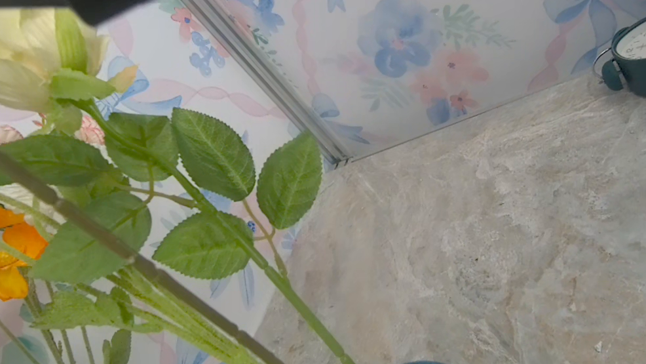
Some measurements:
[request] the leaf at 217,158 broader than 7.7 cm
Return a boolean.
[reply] false
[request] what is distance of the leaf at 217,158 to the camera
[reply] 23.5 cm
